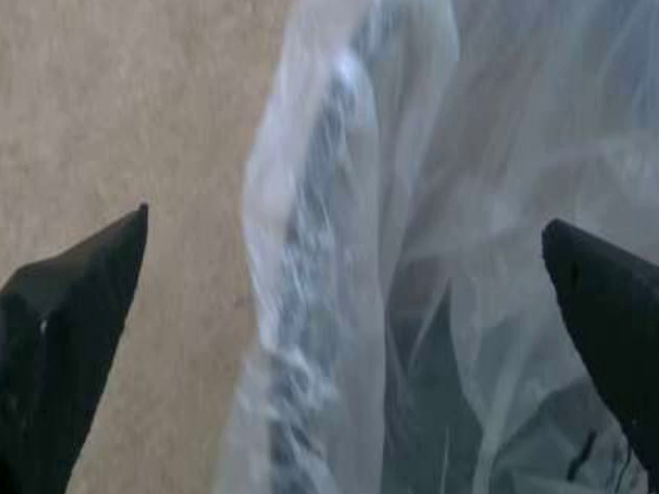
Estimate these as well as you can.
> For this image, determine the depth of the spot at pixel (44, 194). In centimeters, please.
Around 39.3 cm
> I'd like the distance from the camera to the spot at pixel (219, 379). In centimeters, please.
Around 35.8 cm
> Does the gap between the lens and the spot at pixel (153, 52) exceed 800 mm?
No
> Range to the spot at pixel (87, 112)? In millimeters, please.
Around 412 mm
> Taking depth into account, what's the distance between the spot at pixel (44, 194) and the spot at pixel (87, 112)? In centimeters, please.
Around 6.3 cm
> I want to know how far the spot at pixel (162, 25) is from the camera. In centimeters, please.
Around 43.5 cm
